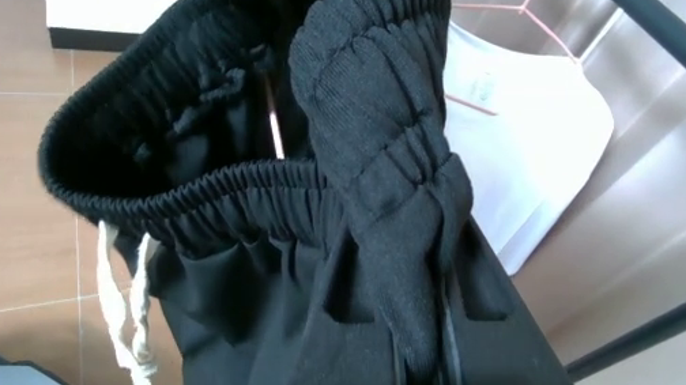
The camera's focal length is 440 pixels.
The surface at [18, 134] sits fifty-five inches from the camera.
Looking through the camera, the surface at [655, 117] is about twenty-two inches away.
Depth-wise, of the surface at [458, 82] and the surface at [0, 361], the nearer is the surface at [458, 82].
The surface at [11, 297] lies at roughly forty-four inches from the camera.
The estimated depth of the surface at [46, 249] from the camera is forty-eight inches.
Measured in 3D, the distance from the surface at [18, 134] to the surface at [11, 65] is thirteen inches.
